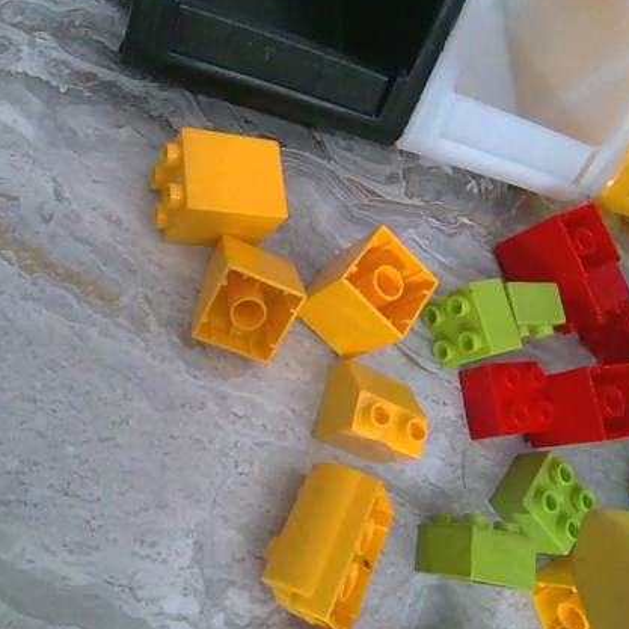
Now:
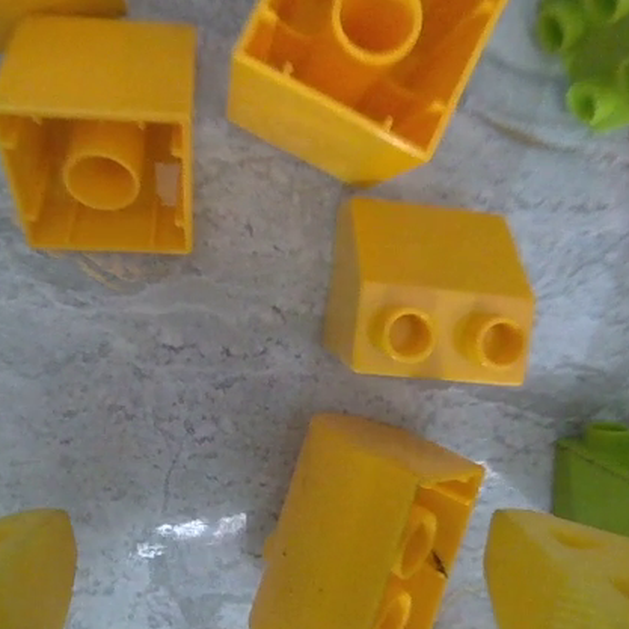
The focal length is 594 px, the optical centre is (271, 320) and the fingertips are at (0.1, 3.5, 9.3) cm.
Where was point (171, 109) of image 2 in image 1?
[298, 291]
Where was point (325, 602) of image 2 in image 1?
[328, 546]
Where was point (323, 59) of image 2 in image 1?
[367, 291]
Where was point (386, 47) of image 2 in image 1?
[390, 294]
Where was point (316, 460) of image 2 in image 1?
[324, 475]
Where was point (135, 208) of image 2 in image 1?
[249, 334]
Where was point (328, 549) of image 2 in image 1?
[331, 518]
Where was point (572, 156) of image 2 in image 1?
[433, 376]
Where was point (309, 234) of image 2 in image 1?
[315, 376]
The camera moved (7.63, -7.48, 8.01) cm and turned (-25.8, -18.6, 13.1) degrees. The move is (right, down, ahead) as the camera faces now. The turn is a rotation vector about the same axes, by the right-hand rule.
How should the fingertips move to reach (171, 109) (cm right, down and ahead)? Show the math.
Same point in image 1: (298, 291)
Lens distortion: small
Without the rotation = (298, 291) rotated by (25.8, 18.6, -13.1) degrees = (478, -51)
Parallax in x = 478 - 171 = 307 px
Pixels from centre = 478 - 271 = 207 px
Depth = (focal length · move right - pixels from centre · move ahead) / parallax = (594 · 7.63 - 207 · 8.01) / 307 = (4532.22 - 1658.07) / 307 = 2874.15 / 307 = 9.4 cm
Right of the camera = (x - centre x) · depth / focal length = (171 - 271) · 9.4 / 594 = -1.6 cm
Down from the camera = (y - centre y) · depth / focal length = (109 - 320) · 9.4 / 594 = -3.3 cm
Offset = (right, down, depth) - fingertips = (-1.6, -3.3, 9.4) - (0.1, 3.5, 9.3) = (-1.7, -6.8, 0.1) cm
Would closing now pinch that exact spot? no
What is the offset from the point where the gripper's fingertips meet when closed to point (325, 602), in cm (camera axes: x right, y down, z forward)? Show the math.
Same point in image 1: (328, 546)
Lens distortion: small
Without the rotation = (328, 546) rotated by (25.8, 18.6, -13.1) degrees = (550, 234)
Parallax in y = 234 - 602 = -368 px
Pixels from centre = 234 - 320 = -86 px
Depth = (focal length · move down - pixels from centre · move ahead) / parallax = (594 · (-7.48) - (-86) · 8.01) / (-368) = (-4443.12 - (-688.86)) / (-368) = -3754.26 / (-368) = 10.2 cm
Right of the camera = (x - centre x) · depth / focal length = (325 - 271) · 10.2 / 594 = 0.9 cm
Down from the camera = (y - centre y) · depth / focal length = (602 - 320) · 10.2 / 594 = 4.8 cm
Offset = (right, down, depth) - fingertips = (0.9, 4.8, 10.2) - (0.1, 3.5, 9.3) = (0.8, 1.3, 0.9) cm
Would closing now pinch that exact spot? maybe
